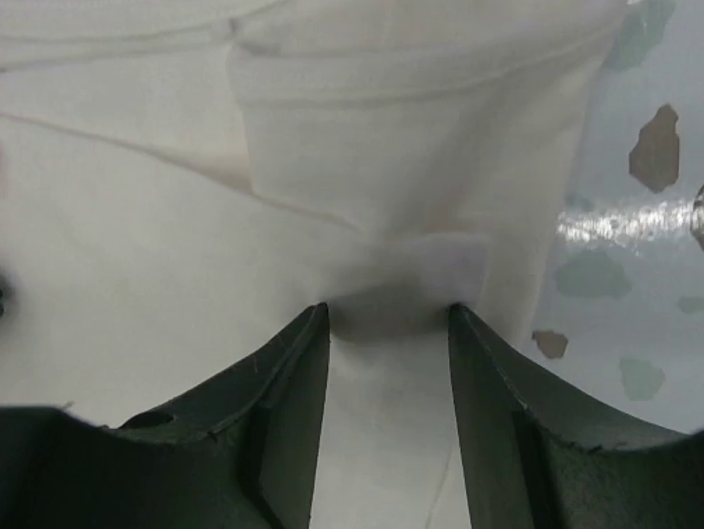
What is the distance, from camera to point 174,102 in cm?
15.1

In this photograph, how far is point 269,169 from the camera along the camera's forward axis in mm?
153

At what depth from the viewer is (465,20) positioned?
126 mm

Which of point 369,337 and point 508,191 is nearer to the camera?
point 508,191

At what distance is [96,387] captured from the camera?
7.64 inches

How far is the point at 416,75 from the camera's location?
131 mm

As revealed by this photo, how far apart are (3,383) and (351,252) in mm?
145

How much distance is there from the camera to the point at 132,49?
0.149 metres

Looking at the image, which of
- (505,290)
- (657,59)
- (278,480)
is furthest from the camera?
(505,290)

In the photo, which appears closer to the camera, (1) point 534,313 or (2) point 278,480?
(2) point 278,480

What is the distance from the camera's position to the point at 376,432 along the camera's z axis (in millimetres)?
175

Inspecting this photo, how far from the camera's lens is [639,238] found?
137mm

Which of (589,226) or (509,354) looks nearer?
(509,354)

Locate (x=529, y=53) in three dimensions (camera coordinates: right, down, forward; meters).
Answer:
(0.042, -0.050, 0.125)

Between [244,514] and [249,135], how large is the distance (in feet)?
0.347

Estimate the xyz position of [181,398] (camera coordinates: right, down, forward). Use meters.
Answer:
(-0.026, 0.021, 0.088)

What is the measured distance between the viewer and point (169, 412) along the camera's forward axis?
0.263ft

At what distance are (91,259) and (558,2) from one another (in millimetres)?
150

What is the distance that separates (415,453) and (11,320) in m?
0.142

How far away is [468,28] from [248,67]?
2.24 inches

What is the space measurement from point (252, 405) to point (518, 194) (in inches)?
3.49

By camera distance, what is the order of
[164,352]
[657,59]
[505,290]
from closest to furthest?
[657,59] → [505,290] → [164,352]

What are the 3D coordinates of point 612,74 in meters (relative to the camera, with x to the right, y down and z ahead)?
(0.062, -0.045, 0.124)
